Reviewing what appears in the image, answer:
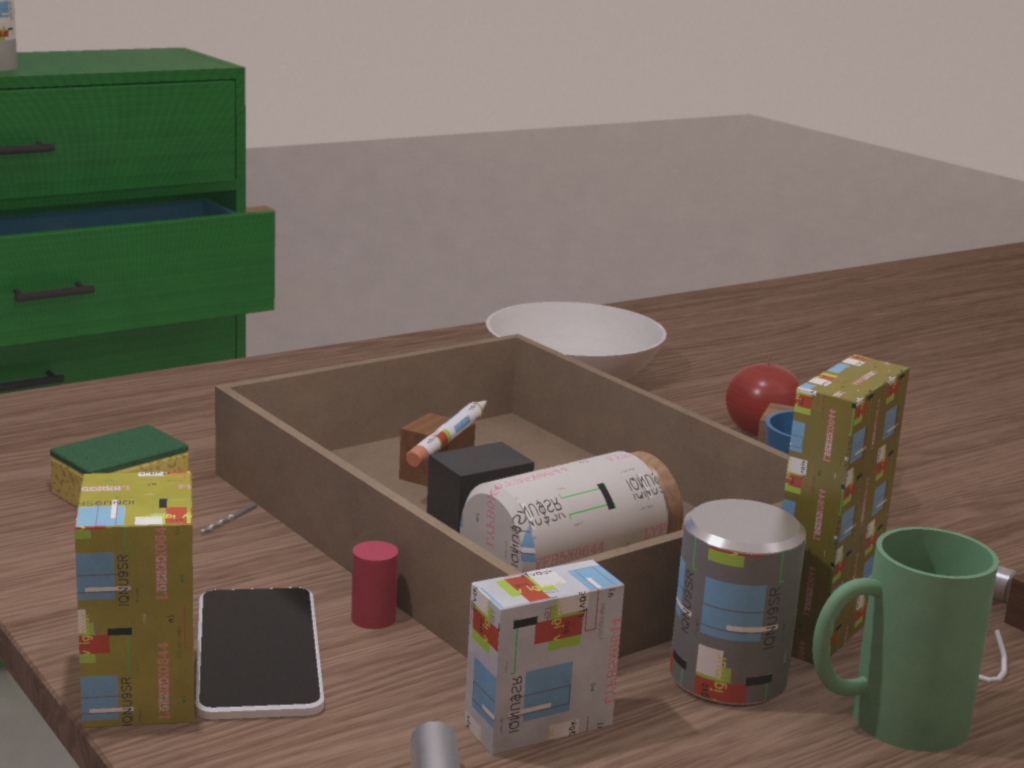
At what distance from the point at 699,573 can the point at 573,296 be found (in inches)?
130.59

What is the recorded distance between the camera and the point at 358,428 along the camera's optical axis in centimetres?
132.5

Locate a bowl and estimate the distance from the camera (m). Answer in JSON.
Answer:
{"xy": [585, 333], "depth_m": 1.589}

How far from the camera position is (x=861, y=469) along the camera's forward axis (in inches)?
39.11

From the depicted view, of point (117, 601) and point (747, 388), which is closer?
point (117, 601)

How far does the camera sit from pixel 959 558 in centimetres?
95.1

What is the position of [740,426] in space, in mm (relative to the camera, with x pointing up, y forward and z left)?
(-38, 1403, -204)

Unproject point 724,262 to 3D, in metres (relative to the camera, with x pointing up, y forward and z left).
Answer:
(0.362, 4.682, -0.633)

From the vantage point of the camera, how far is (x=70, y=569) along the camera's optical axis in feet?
3.575

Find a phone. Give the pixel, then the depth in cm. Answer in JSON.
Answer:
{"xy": [258, 655], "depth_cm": 97.5}

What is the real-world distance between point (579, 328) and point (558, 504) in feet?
1.839

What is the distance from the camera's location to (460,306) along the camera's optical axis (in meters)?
4.094

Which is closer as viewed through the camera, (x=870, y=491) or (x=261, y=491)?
(x=870, y=491)

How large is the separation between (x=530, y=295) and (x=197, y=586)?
318.6 cm

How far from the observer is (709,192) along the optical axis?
221.32 inches

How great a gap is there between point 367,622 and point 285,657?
74mm

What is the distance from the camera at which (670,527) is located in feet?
3.630

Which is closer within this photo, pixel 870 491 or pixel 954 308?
pixel 870 491

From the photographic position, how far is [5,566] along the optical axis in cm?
108.8
